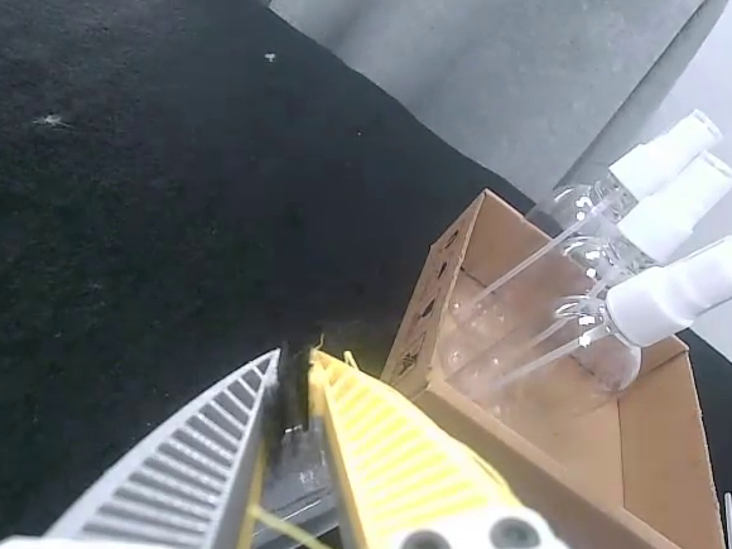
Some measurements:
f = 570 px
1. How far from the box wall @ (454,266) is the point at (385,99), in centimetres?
20.0 cm
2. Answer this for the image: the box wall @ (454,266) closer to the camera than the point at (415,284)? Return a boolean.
true
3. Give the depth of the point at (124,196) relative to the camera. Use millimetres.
247 mm
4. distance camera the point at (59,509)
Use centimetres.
17.0 cm
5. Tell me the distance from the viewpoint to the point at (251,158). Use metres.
0.307 m
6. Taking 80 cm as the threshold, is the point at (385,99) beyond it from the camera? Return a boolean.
false
